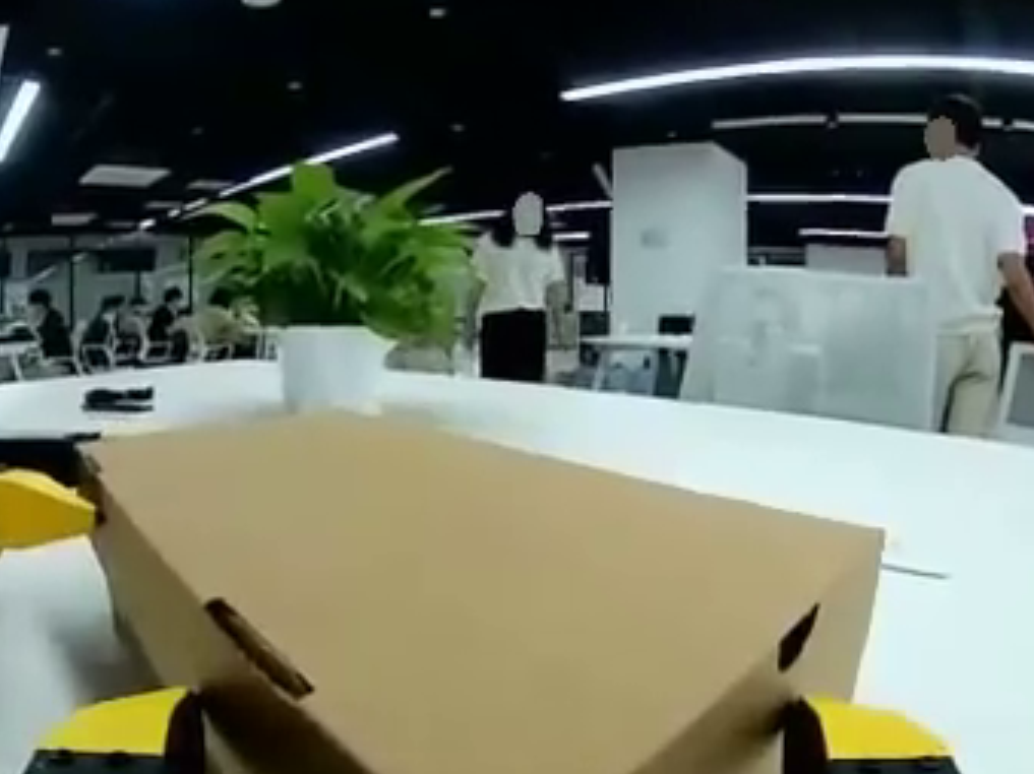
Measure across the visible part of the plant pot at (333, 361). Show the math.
Real size ≈ 12.9 cm
Opposite edges: (282, 370), (382, 370)
Size in the image = 382 − 282 = 100 px
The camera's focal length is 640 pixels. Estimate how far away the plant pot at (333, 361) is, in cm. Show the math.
Distance from the camera = focal length × real size / size in the image = 640 × 12.9 / 100 = 82.6 cm
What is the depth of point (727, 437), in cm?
77.9
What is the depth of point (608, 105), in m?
4.426
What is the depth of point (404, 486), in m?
0.203
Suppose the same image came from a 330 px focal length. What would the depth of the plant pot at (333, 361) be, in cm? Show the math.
Distance from the camera = focal length × real size / size in the image = 330 × 12.9 / 100 = 42.6 cm
